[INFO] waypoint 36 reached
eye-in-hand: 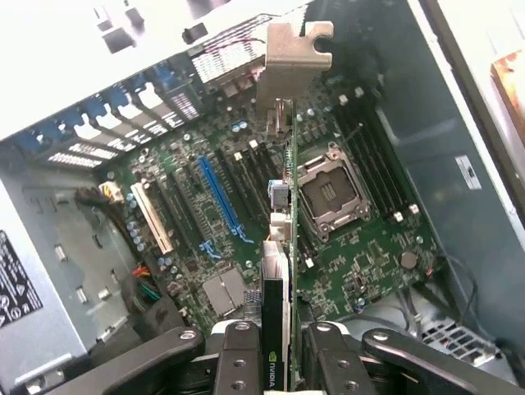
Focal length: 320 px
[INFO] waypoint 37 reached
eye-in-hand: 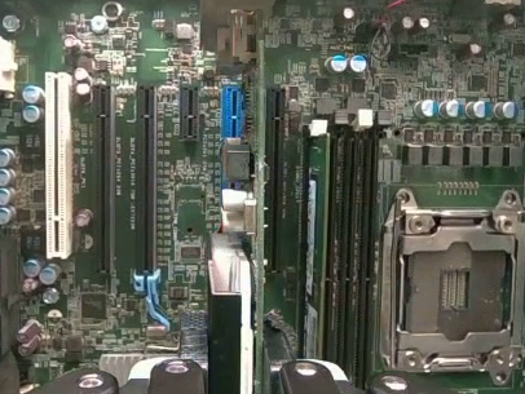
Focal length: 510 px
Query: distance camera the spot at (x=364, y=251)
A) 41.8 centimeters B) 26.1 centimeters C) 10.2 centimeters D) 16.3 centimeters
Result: B) 26.1 centimeters
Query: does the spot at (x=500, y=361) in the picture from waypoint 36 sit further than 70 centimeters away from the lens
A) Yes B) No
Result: B) No
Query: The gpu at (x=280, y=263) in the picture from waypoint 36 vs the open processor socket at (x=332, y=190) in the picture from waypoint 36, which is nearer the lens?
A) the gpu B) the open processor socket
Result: A) the gpu
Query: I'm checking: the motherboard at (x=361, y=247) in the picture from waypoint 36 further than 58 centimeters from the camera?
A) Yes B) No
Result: B) No
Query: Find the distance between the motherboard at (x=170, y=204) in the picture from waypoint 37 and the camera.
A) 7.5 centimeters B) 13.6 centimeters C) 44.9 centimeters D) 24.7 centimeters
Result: D) 24.7 centimeters
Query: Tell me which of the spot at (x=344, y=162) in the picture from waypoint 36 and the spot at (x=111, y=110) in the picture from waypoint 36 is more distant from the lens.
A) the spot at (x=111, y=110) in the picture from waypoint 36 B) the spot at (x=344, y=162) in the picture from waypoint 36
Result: B) the spot at (x=344, y=162) in the picture from waypoint 36
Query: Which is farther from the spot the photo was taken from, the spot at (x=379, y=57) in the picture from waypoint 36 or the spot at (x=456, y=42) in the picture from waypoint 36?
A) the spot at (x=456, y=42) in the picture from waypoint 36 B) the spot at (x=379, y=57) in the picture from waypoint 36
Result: B) the spot at (x=379, y=57) in the picture from waypoint 36
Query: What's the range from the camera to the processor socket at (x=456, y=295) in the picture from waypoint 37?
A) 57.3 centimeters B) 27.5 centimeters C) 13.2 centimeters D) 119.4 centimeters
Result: B) 27.5 centimeters
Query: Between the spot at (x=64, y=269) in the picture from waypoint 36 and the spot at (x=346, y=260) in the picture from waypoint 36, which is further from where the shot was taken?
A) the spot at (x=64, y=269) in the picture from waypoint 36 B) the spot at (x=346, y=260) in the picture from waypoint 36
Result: B) the spot at (x=346, y=260) in the picture from waypoint 36
